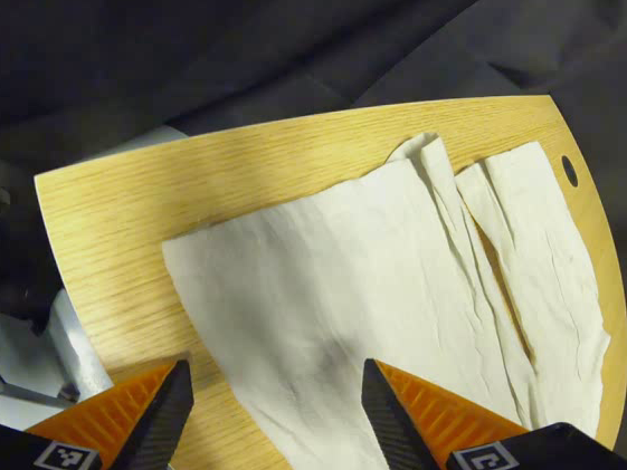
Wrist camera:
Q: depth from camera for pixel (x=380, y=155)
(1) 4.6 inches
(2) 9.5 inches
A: (2) 9.5 inches
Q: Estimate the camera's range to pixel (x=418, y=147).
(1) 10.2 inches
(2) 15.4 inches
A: (1) 10.2 inches
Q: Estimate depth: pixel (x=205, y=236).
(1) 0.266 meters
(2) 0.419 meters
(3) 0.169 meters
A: (3) 0.169 meters
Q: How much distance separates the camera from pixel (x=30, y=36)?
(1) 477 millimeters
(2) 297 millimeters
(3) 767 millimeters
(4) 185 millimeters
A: (2) 297 millimeters
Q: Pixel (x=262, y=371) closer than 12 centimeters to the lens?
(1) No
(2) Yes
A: (1) No
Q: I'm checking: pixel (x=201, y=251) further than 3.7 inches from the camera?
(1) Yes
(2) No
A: (1) Yes
